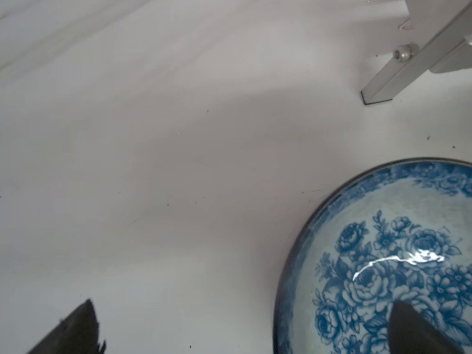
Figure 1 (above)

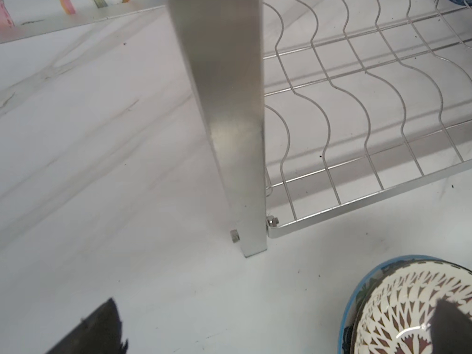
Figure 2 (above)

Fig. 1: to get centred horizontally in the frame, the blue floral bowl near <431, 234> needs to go left.
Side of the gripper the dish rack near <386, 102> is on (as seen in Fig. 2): right
